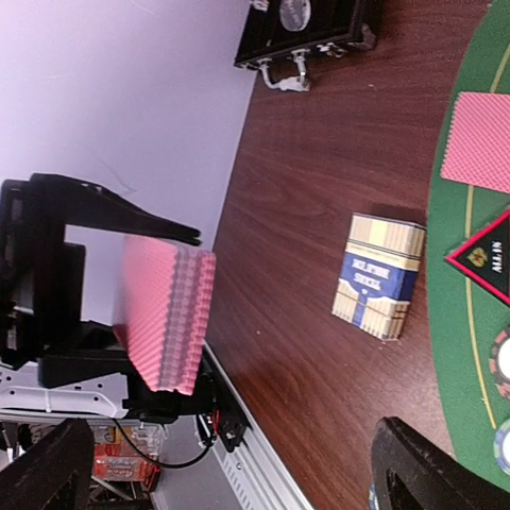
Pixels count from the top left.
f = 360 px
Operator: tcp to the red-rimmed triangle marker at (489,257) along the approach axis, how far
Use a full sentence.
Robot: The axial distance from the jaws to the red-rimmed triangle marker at (489,257) is 106 mm.
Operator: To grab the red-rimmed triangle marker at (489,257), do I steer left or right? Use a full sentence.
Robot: The red-rimmed triangle marker at (489,257) is positioned to the gripper's right.
